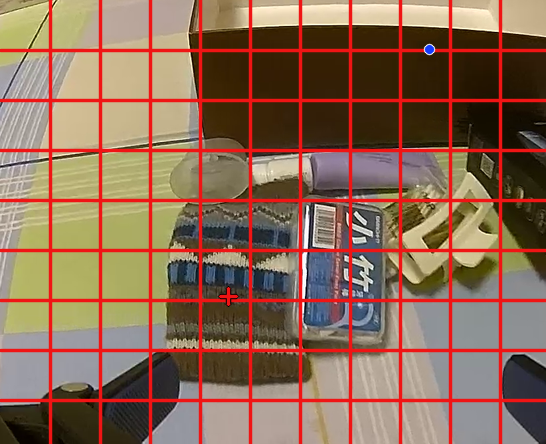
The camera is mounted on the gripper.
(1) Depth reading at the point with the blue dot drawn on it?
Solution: ~32.8 centimetres
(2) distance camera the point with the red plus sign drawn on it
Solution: ~29.6 centimetres
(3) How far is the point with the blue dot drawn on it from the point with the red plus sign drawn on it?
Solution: ~22.0 centimetres
